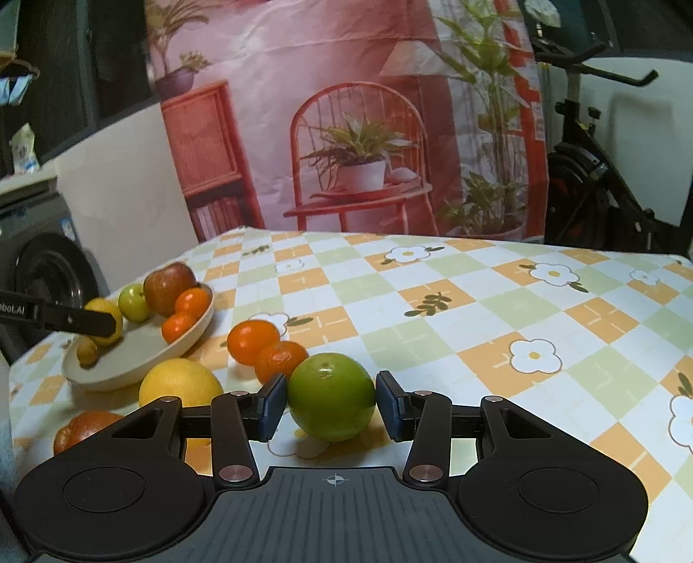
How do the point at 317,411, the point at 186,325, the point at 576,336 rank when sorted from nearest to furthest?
the point at 317,411 < the point at 576,336 < the point at 186,325

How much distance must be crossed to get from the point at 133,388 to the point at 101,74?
1554 millimetres

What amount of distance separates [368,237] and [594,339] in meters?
0.352

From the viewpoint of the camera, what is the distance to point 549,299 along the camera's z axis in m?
0.242

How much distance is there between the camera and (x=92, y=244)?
1.103 meters

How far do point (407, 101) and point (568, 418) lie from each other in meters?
0.941

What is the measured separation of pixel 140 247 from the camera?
3.808ft

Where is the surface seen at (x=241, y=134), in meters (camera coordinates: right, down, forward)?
(-0.250, -0.469, 0.784)

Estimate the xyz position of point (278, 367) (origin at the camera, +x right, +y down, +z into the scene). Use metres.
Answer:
(-0.033, 0.040, 0.199)

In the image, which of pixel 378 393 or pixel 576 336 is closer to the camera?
pixel 378 393

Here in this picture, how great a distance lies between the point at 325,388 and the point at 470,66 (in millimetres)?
1103

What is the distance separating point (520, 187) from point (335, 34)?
799mm

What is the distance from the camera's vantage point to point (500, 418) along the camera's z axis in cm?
7.4

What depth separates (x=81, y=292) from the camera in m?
1.015

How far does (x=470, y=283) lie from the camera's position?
29.7cm

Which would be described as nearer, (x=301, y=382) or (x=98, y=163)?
(x=301, y=382)

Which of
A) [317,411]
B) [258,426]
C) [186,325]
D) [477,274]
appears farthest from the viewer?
[477,274]

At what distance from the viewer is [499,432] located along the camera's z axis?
0.217ft

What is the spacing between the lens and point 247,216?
0.895 meters

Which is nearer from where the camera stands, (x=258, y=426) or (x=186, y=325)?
(x=258, y=426)

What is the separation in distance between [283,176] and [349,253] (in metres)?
0.546

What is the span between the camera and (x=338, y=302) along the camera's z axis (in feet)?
1.032

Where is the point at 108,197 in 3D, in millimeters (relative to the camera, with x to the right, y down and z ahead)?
(-915, -435, 1044)
